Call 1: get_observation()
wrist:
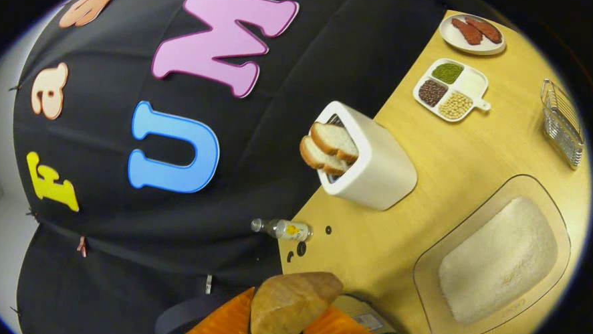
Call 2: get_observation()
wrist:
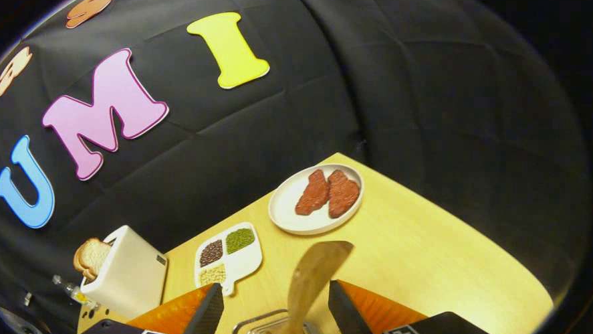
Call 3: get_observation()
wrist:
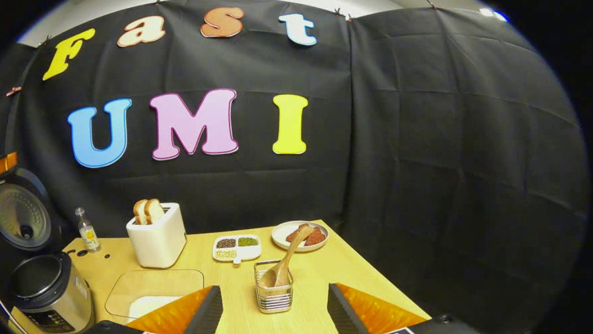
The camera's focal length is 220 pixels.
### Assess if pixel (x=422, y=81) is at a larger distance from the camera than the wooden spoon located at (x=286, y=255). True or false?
True.

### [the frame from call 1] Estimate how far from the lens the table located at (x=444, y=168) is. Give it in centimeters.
34.0 cm.

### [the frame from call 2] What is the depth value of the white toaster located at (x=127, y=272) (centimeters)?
28.3 cm.

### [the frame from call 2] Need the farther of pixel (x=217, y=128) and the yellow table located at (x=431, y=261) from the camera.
Pixel (x=217, y=128).

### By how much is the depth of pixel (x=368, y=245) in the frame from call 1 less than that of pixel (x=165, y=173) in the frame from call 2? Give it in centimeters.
9.6 cm.

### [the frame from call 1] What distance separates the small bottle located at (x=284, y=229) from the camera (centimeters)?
60.8 cm.

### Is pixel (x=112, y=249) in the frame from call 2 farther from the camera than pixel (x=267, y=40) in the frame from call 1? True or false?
False.

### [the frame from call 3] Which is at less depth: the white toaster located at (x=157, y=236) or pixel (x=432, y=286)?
The white toaster located at (x=157, y=236).

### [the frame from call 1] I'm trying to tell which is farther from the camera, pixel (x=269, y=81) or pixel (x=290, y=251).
Pixel (x=290, y=251).

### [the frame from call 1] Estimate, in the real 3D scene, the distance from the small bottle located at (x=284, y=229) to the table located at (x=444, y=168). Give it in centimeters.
47.3 cm.

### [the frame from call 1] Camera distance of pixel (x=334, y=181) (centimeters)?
39.8 cm.

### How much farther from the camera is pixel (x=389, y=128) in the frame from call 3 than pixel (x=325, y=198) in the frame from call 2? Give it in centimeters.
58.0 cm.

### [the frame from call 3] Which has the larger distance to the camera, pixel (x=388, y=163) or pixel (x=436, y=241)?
Pixel (x=388, y=163).

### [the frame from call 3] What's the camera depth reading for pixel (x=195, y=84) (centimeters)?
79.4 cm.

